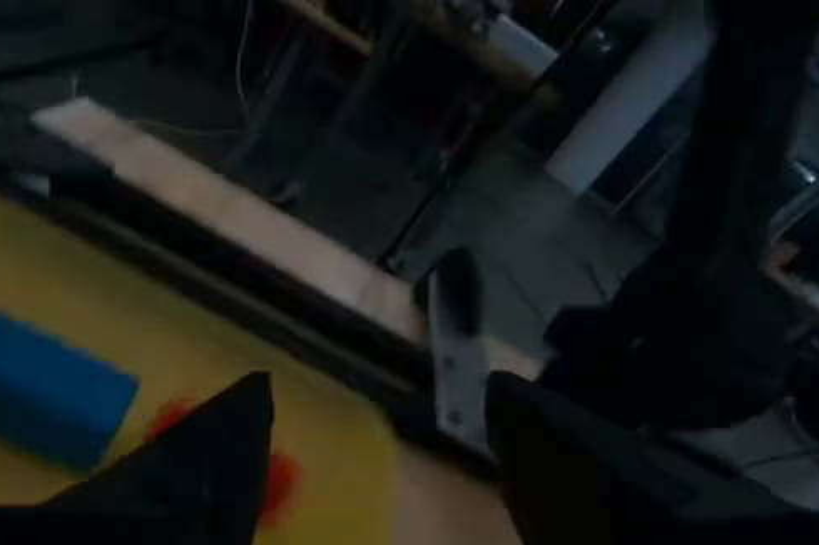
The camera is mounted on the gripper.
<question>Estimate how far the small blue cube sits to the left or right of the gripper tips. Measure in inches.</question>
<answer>Should be 4.2 inches left.</answer>
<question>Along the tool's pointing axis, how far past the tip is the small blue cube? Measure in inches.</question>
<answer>The small blue cube: 2.5 inches.</answer>
